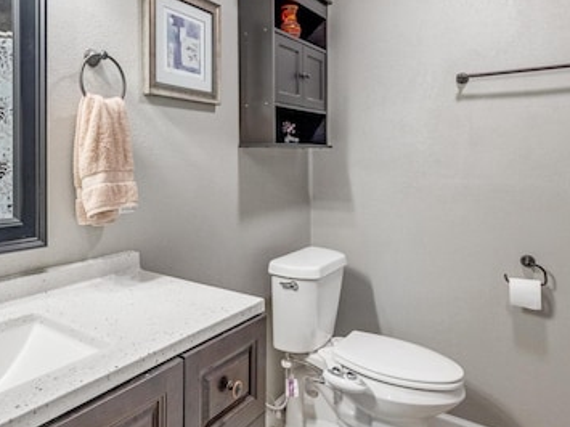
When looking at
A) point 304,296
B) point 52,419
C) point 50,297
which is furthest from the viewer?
point 304,296

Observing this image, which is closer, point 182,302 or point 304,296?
point 182,302

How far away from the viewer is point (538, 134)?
6.41 feet

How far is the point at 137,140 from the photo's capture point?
1329mm

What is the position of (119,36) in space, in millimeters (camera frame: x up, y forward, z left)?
(559, 1233, 521)

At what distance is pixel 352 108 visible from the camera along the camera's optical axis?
7.46ft

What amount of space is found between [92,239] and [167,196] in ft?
1.10

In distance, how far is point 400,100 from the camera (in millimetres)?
2165

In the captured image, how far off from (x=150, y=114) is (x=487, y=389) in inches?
73.6

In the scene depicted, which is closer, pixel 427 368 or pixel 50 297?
pixel 50 297

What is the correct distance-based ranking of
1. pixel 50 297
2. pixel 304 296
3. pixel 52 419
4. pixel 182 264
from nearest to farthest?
1. pixel 52 419
2. pixel 50 297
3. pixel 182 264
4. pixel 304 296

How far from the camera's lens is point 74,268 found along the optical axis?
3.72ft

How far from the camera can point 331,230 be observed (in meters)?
2.39

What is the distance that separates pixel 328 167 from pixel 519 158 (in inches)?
32.7

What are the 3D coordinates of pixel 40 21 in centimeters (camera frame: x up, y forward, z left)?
(51, 99, 64)

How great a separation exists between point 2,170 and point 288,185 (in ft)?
4.66

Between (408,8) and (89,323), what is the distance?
1975mm

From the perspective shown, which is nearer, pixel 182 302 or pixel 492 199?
pixel 182 302

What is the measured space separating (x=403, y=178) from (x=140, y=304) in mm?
1534

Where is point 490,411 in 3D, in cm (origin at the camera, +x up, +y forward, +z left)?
(-84, 215, -86)

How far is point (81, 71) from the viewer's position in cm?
112

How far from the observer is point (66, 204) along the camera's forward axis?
113 centimetres

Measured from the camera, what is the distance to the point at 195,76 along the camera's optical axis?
152 cm
